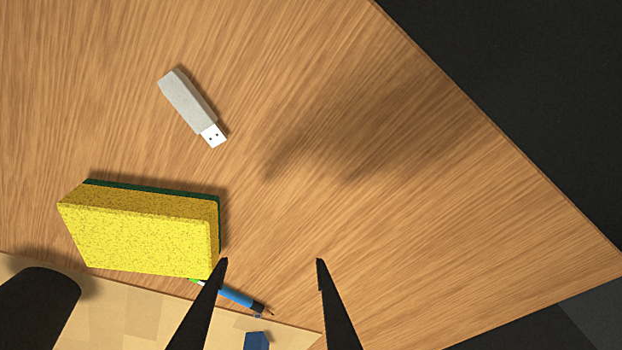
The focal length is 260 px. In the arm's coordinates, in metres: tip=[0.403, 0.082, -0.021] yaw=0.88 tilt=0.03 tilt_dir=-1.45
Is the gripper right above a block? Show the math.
Block: at (256, 349)
Spot straight below the gripper: (278, 198)
Error right in the picture ≈ -0.029 m
Error up in the picture ≈ -0.198 m
Picture right, in the arm's axes = (cos(yaw), sin(yaw)) = (cos(0.88), sin(0.88)) = (0.637, 0.771)
Picture up, in the arm's axes = (-sin(yaw), cos(yaw)) = (-0.771, 0.637)
Move = error right × picture right + error up × picture up = -0.029 × (0.637, 0.771) + (-0.198) × (-0.771, 0.637) = (0.134, -0.148) m
Target = tip + move = (0.403, 0.082) + (0.134, -0.148) = (0.537, -0.066) m
Distance to move = √(0.134² + (-0.148)²) = 0.200 m
Lined up (within 0.02 m)? 0.200 ≥ 0.02, so no
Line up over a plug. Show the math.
Plug: at (192, 107)
Spot straight below the gripper: (278, 198)
Error right in the picture ≈ -0.047 m
Error up in the picture ≈ 0.069 m
Picture right, in the arm's axes = (cos(yaw), sin(yaw)) = (cos(0.88), sin(0.88)) = (0.637, 0.771)
Picture up, in the arm's axes = (-sin(yaw), cos(yaw)) = (-0.771, 0.637)
Move = error right × picture right + error up × picture up = -0.047 × (0.637, 0.771) + 0.069 × (-0.771, 0.637) = (-0.083, 0.008) m
Target = tip + move = (0.403, 0.082) + (-0.083, 0.008) = (0.320, 0.090) m
Distance to move = √((-0.083)² + 0.008²) = 0.083 m
Already lined up (within 0.02 m)? 0.083 ≥ 0.02, so no
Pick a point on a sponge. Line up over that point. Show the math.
Sponge: at (144, 228)
Spot straight below the gripper: (278, 198)
Error right in the picture ≈ -0.088 m
Error up in the picture ≈ -0.004 m
Picture right, in the arm's axes = (cos(yaw), sin(yaw)) = (cos(0.88), sin(0.88)) = (0.637, 0.771)
Picture up, in the arm's axes = (-sin(yaw), cos(yaw)) = (-0.771, 0.637)
Move = error right × picture right + error up × picture up = -0.088 × (0.637, 0.771) + (-0.004) × (-0.771, 0.637) = (-0.053, -0.070) m
Target = tip + move = (0.403, 0.082) + (-0.053, -0.070) = (0.350, 0.012) m
Distance to move = √((-0.053)² + (-0.070)²) = 0.088 m
Already lined up (within 0.02 m)? 0.088 ≥ 0.02, so no
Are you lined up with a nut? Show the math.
Nut: at (257, 315)
Spot straight below the gripper: (278, 198)
Error right in the picture ≈ -0.027 m
Error up in the picture ≈ -0.161 m
Picture right, in the arm's axes = (cos(yaw), sin(yaw)) = (cos(0.88), sin(0.88)) = (0.637, 0.771)
Picture up, in the arm's axes = (-sin(yaw), cos(yaw)) = (-0.771, 0.637)
Move = error right × picture right + error up × picture up = -0.027 × (0.637, 0.771) + (-0.161) × (-0.771, 0.637) = (0.107, -0.123) m
Target = tip + move = (0.403, 0.082) + (0.107, -0.123) = (0.510, -0.041) m
Distance to move = √(0.107² + (-0.123)²) = 0.163 m
Lined up (within 0.02 m)? 0.163 ≥ 0.02, so no
